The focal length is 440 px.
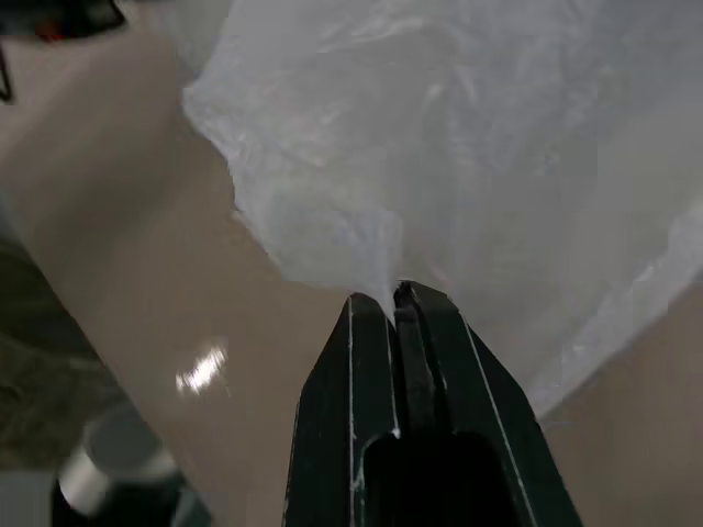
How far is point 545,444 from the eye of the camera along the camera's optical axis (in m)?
0.058

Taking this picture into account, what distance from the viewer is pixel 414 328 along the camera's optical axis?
0.241 feet

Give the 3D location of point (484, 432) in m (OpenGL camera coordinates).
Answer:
(0.018, -0.022, -0.057)

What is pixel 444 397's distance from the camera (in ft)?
0.199

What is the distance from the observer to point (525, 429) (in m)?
0.059

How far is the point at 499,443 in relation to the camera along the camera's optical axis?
56 mm

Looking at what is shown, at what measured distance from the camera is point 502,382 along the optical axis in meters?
0.064

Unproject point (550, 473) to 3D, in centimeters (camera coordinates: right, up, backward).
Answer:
(2.6, -2.7, -5.5)

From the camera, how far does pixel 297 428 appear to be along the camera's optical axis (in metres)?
0.060

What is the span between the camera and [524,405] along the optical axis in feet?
0.204

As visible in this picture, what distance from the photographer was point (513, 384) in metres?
0.065
